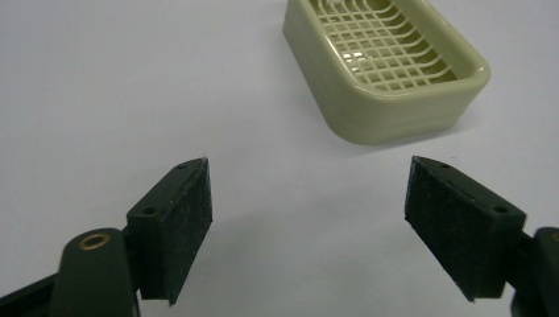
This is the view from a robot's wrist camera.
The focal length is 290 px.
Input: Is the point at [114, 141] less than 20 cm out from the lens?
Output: yep
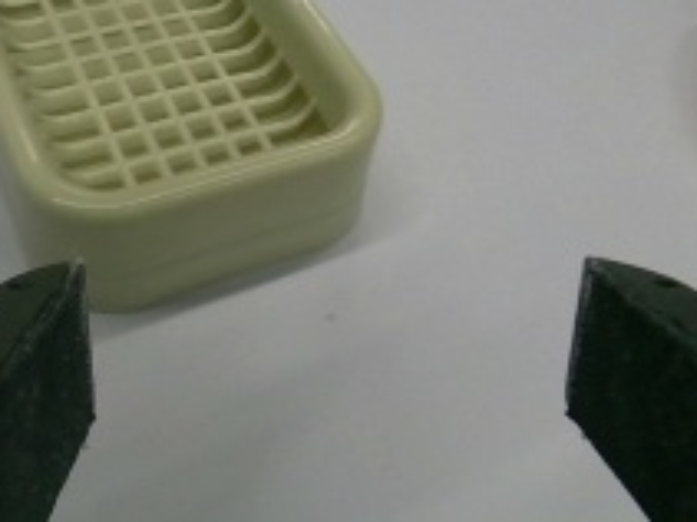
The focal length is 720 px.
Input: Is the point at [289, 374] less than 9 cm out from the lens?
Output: nope
